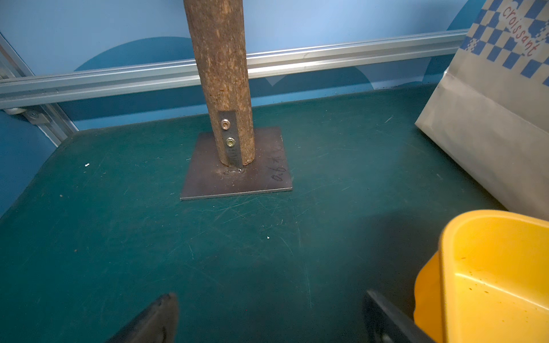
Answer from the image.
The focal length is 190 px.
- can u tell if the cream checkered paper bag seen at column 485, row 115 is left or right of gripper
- right
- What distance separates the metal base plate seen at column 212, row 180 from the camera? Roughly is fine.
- 25 cm
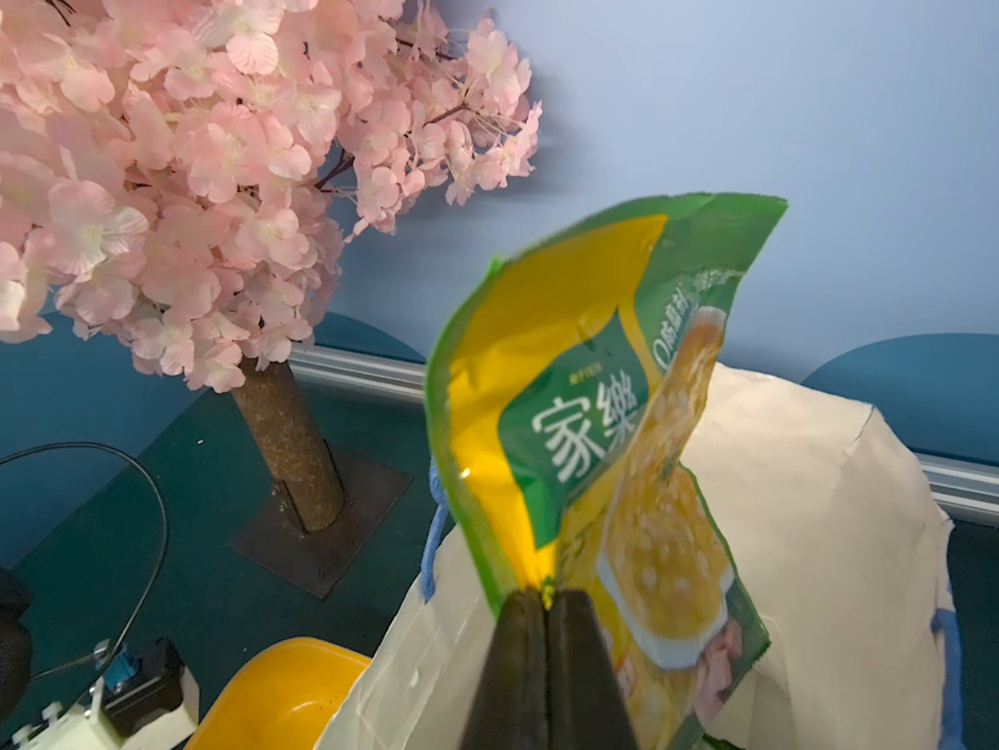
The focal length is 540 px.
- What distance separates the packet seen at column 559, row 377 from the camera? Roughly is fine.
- 9 cm
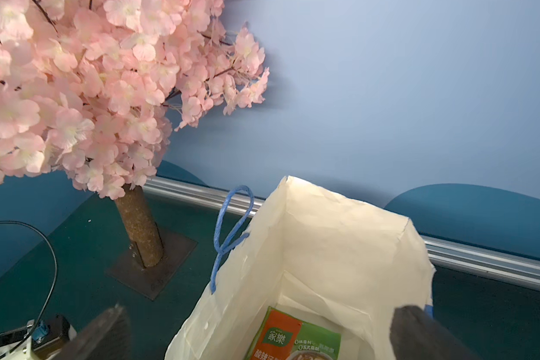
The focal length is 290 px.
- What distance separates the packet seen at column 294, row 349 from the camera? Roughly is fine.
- 44 cm
